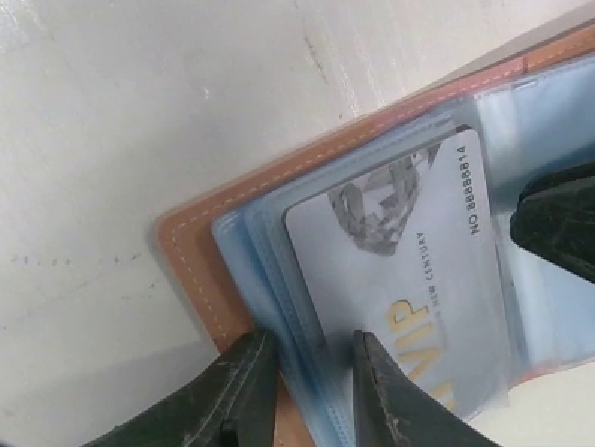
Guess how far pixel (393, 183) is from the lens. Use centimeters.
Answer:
roughly 14.0 cm
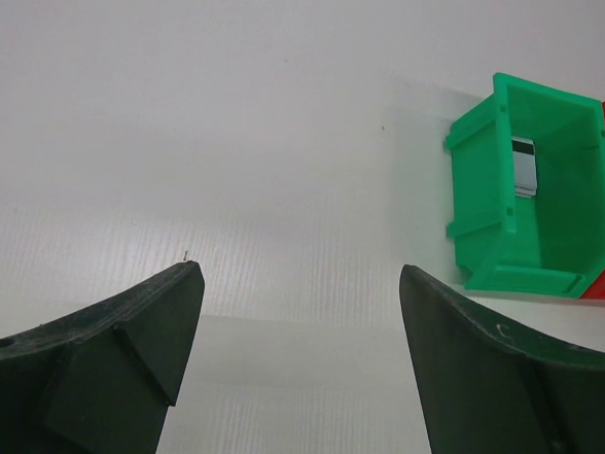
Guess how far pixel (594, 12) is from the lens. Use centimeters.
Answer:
roughly 51.0 cm
